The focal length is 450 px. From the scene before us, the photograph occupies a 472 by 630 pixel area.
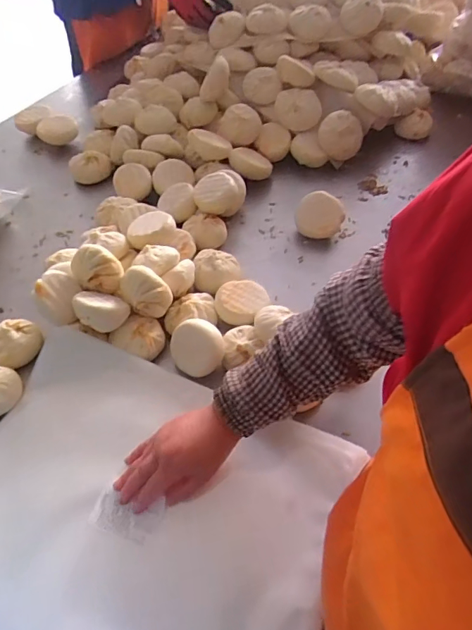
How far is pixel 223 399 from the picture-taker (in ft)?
1.701

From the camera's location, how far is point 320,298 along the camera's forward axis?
1.532 feet

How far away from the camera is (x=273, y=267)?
77.1cm

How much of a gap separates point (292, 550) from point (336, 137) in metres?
0.741

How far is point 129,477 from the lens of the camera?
20.78 inches

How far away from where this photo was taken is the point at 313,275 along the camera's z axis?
75.0 centimetres

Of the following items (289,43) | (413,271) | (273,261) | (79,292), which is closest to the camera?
(413,271)

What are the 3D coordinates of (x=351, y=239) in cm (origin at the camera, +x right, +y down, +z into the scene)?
(20.3, -13.2, 80.0)

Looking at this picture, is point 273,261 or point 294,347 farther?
point 273,261

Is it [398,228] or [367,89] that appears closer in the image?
[398,228]

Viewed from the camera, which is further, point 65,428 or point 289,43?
point 289,43

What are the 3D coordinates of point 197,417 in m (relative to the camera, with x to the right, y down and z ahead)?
(-0.046, 0.122, 0.539)

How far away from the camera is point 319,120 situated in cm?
90.8

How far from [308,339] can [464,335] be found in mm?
234

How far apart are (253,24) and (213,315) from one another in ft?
2.270

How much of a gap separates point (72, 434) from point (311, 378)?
31.8 cm

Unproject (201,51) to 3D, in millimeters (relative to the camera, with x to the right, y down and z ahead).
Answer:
(-77, -595, 1026)

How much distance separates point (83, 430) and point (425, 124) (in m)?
0.914

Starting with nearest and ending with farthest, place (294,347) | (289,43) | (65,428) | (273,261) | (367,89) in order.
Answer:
(294,347) → (65,428) → (273,261) → (367,89) → (289,43)

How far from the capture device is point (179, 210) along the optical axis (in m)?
0.801

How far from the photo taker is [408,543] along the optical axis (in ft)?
0.845

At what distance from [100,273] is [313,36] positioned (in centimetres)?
74.4

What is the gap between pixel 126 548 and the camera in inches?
19.90
